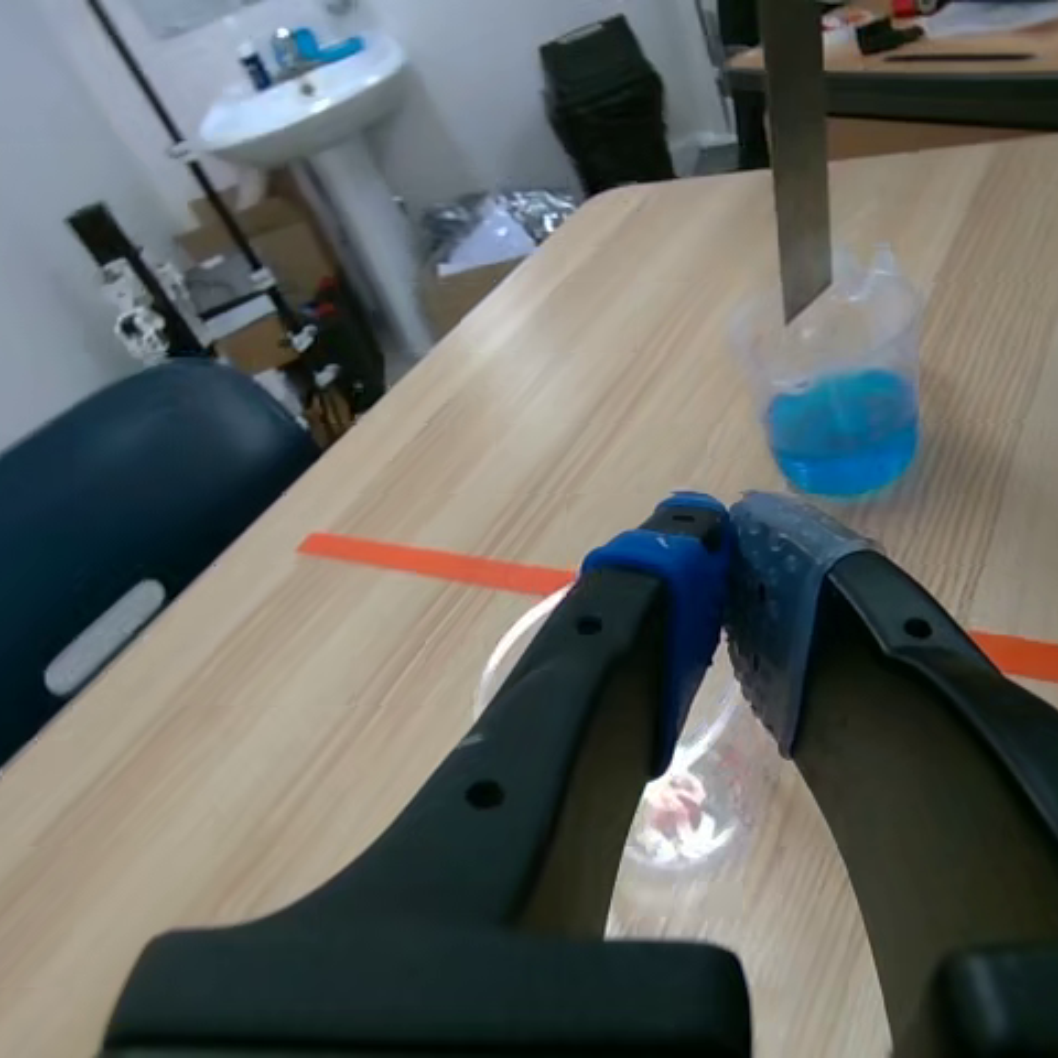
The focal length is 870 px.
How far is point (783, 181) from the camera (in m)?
0.40
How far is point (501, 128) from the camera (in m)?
2.47
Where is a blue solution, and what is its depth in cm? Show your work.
Position in the image: (845, 430)
Endpoints: (771, 446), (918, 425)
Size in pixels = sqrt((918 - 771)^2 + (446 - 425)^2) = 148 px
Actual size: about 7.2 cm
Depth = focal length * actual size / size in pixels = 870 * 7.2 / 148 = 42.3 cm
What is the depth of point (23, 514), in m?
0.63
